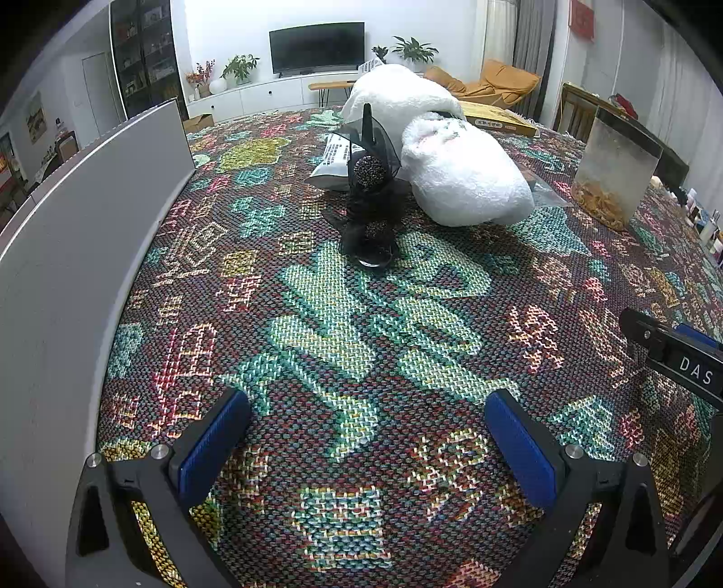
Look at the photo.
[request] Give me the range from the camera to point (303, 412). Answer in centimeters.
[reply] 10.8 cm.
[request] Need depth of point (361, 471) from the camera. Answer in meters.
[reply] 0.094 m.
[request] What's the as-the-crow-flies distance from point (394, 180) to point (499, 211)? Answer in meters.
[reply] 0.059 m.
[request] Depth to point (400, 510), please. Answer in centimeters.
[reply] 8.4 cm.
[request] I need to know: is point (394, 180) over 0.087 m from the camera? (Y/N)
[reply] Y.
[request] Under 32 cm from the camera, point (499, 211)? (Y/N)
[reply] Y.
